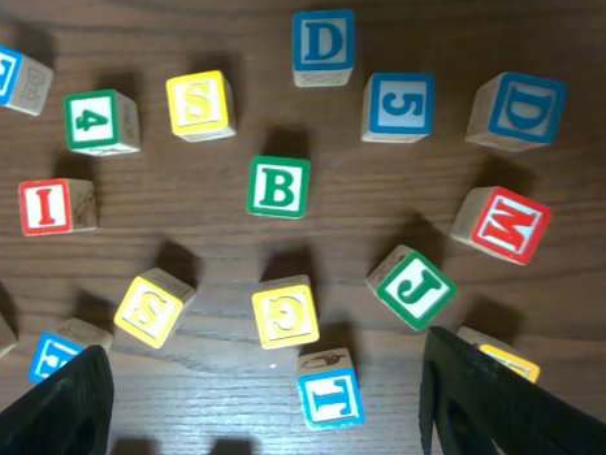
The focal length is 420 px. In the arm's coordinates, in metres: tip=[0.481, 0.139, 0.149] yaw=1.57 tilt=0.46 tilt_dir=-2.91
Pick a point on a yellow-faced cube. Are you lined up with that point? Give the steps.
Yellow-faced cube: pixel (282, 300)
Spot straight below the gripper: (282, 292)
Gap right in the picture ~ 0.000 m
Gap up in the picture ~ -0.005 m
Picture right, in the arm's axes = (cos(yaw), sin(yaw)) = (cos(1.57), sin(1.57)) = (0.001, 1.000)
Picture up, in the arm's axes = (-sin(yaw), cos(yaw)) = (-1.000, 0.001)
Move = gap right * picture right + gap up * picture up = 0.000 * (0.001, 1.000) + (-0.005) * (-1.000, 0.001) = (0.005, 0.000) m
Goal = tip + move = (0.481, 0.139) + (0.005, 0.000) = (0.486, 0.139) m
Length of the move = sqrt(0.005**2 + 0.000**2) = 0.005 m
Lined up (within 0.02 m)? 0.005 < 0.02, so yes
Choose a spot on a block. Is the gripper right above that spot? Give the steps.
Block: pixel (520, 102)
Spot straight below the gripper: (282, 292)
Gap right in the picture ~ 0.114 m
Gap up in the picture ~ 0.093 m
Picture right, in the arm's axes = (cos(yaw), sin(yaw)) = (cos(1.57), sin(1.57)) = (0.001, 1.000)
Picture up, in the arm's axes = (-sin(yaw), cos(yaw)) = (-1.000, 0.001)
Move = gap right * picture right + gap up * picture up = 0.114 * (0.001, 1.000) + 0.093 * (-1.000, 0.001) = (-0.093, 0.114) m
Goal = tip + move = (0.481, 0.139) + (-0.093, 0.114) = (0.388, 0.253) m
Length of the move = sqrt((-0.093)**2 + 0.114**2) = 0.147 m
Lined up (within 0.02 m)? 0.147 >= 0.02, so no
